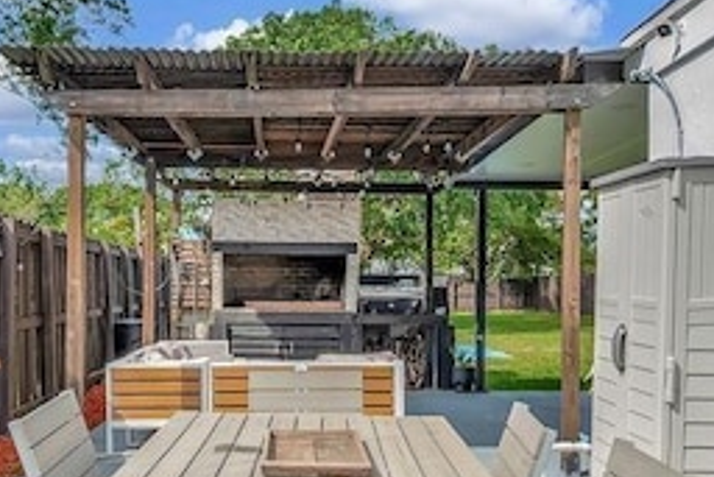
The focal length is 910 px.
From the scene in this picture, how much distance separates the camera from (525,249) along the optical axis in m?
25.8

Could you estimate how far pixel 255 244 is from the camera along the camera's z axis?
412 inches

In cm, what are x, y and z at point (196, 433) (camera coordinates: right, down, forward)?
(-58, 71, 323)

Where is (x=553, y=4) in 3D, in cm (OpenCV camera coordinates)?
(833, -975, 3925)

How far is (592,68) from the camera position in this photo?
650 cm

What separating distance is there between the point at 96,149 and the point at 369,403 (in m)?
5.83

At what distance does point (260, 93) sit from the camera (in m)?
6.30

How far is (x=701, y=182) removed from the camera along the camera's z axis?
14.4ft

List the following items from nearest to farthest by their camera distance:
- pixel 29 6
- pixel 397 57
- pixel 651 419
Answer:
pixel 651 419 → pixel 397 57 → pixel 29 6

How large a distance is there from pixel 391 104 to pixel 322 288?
4934 millimetres

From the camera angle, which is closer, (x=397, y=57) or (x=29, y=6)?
(x=397, y=57)

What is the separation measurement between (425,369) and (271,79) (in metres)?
5.38

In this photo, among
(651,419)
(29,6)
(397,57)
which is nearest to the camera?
(651,419)

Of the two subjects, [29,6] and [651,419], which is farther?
[29,6]

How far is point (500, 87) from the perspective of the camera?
20.9 feet

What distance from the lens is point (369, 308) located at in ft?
41.1

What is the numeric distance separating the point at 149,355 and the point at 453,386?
496cm

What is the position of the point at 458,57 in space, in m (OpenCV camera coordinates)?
(0.65, -1.14, 5.91)

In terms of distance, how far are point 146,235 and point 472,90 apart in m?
4.61

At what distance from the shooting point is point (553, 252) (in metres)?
24.9

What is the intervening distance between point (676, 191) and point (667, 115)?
75.3 inches

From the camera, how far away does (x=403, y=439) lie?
3.15 metres
